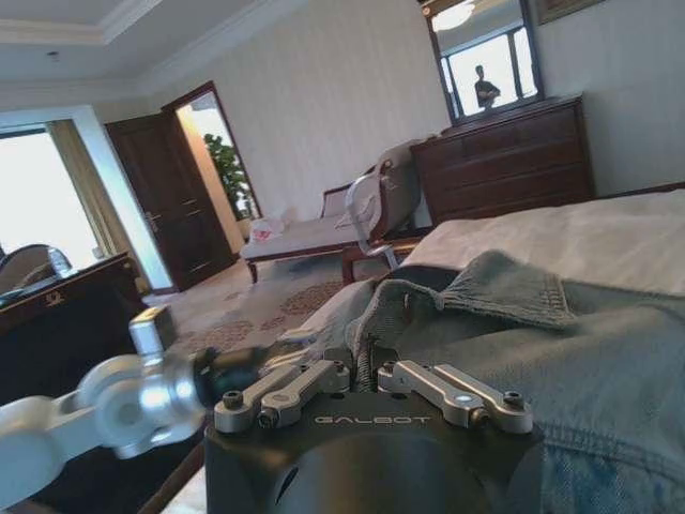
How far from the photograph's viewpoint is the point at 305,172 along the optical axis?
435.1 cm

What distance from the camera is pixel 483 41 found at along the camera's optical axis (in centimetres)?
312.1

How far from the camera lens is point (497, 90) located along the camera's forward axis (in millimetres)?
3210

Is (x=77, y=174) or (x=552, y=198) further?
(x=77, y=174)

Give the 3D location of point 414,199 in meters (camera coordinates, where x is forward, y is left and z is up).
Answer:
(3.682, -0.679, 0.526)

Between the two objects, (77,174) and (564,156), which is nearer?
(564,156)

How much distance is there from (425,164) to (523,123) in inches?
29.08

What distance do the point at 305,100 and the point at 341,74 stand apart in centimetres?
46.0

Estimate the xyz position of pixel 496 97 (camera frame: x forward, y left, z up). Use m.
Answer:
(3.234, -1.233, 1.256)

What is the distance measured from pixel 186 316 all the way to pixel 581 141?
350.2 centimetres

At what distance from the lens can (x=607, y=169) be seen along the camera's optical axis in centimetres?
309.2

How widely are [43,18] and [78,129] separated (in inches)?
62.53

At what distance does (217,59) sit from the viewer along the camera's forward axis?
170.07 inches

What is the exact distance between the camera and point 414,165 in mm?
3424

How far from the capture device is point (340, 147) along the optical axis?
13.306ft

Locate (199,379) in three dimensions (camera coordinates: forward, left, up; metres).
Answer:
(0.417, 0.138, -0.120)

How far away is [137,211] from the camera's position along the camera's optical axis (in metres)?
4.558

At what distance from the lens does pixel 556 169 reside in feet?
9.264

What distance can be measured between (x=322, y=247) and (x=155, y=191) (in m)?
2.322

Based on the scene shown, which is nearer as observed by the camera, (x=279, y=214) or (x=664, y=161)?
(x=664, y=161)

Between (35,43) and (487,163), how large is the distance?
3.456 metres
